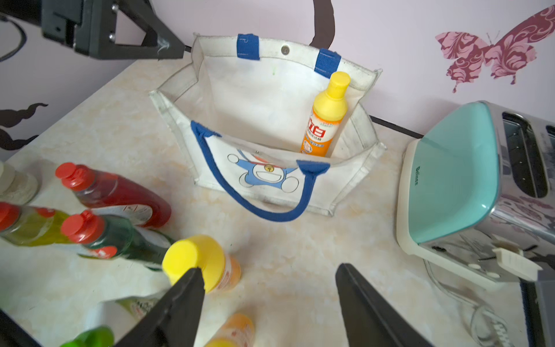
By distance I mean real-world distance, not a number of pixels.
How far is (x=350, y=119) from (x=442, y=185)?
0.699 feet

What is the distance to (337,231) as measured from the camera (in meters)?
0.41

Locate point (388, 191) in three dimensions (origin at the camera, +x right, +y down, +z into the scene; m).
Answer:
(0.279, 0.055, 0.459)

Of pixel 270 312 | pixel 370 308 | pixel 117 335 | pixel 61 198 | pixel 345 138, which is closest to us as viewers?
pixel 370 308

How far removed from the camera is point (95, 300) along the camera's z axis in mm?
339

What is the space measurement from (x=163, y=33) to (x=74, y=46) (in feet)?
0.25

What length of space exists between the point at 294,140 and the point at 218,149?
204 mm

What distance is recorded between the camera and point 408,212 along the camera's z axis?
1.306 feet

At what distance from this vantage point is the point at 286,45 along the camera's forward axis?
336 millimetres

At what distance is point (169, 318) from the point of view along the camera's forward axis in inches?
2.64

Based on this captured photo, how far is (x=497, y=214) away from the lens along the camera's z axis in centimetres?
26.2

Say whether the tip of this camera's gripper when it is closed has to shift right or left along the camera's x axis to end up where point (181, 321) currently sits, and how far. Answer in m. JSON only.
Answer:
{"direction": "left", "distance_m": 0.036}

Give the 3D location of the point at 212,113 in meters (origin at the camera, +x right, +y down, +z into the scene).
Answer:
(-0.121, -0.104, 0.403)

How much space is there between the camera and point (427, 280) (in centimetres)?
37.3

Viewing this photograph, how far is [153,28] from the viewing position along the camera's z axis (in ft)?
0.65

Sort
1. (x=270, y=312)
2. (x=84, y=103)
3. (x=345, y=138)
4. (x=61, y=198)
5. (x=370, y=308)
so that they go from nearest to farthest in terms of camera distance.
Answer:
(x=370, y=308) < (x=345, y=138) < (x=270, y=312) < (x=61, y=198) < (x=84, y=103)

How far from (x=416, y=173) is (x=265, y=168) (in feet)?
1.10

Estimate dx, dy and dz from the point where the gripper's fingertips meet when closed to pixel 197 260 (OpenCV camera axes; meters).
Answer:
(-0.061, 0.021, 0.066)

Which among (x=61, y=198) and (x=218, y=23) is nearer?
(x=61, y=198)

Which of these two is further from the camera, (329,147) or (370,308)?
(329,147)

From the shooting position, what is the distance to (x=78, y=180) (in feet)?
0.77

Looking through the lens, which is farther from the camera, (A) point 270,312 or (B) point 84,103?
(B) point 84,103

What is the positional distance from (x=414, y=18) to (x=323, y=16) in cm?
19.7

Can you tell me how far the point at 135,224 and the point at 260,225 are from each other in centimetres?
23.1

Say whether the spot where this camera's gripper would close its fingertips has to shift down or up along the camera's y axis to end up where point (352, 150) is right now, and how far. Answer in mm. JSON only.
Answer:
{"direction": "up", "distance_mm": 74}

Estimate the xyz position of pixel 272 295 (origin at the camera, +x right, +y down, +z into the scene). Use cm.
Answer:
(0.4, 21.9, 35.4)

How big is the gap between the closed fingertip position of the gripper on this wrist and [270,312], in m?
0.31
